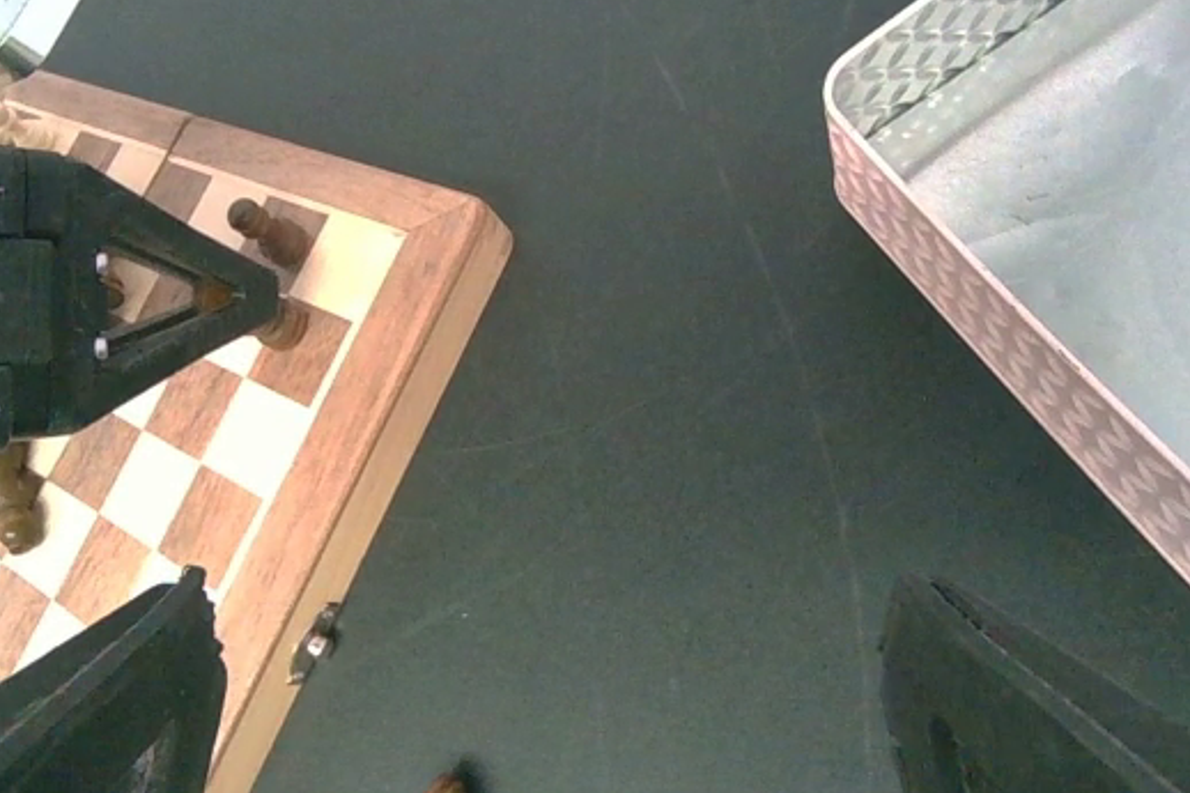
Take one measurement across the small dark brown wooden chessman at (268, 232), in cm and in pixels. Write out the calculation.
True size ≈ 3.0 cm
Endpoints: (230, 207), (305, 257)
Apparent size = √((305 - 230)² + (257 - 207)²) = 90 px
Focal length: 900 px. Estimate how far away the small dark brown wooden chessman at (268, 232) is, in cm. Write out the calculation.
Distance = focal length × true size / apparent size = 900 × 3.0 / 90 = 30.0 cm
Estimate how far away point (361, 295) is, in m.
0.289
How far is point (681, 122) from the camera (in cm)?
29.6
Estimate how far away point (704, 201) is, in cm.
28.2
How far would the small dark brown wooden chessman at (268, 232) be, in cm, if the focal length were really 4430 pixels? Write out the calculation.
Distance = focal length × true size / apparent size = 4430 × 3.0 / 90 = 147.7 cm
